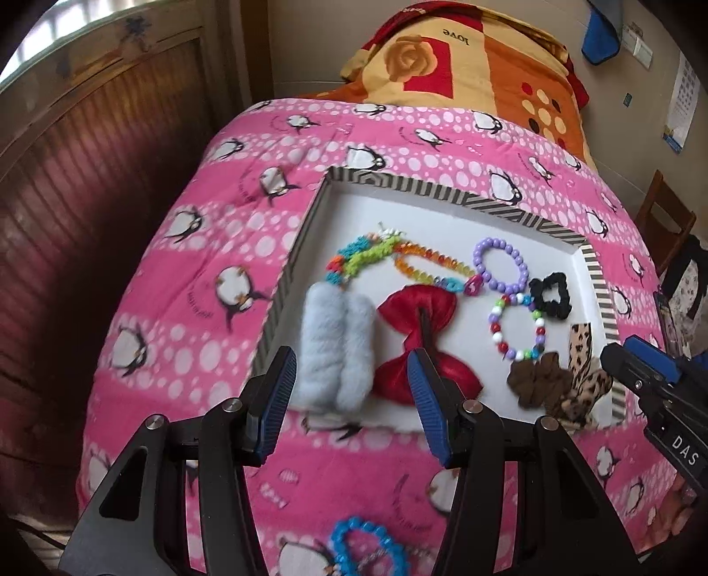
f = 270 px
The distance from the camera to point (413, 236) is 10.2 in.
The distance from the camera to point (340, 157) is 12.5 in.
From the camera's viewpoint, the farther of point (463, 339) and point (273, 66) is point (273, 66).
Measured point to point, point (413, 236) and point (445, 380) are 7.5 in apart.
For point (462, 309) versus point (272, 410), closer to the camera is point (272, 410).
The real-world distance between point (273, 66) and point (463, 339) is approximately 30.3 in.
The scene depth at point (445, 380) is 3.6 in.
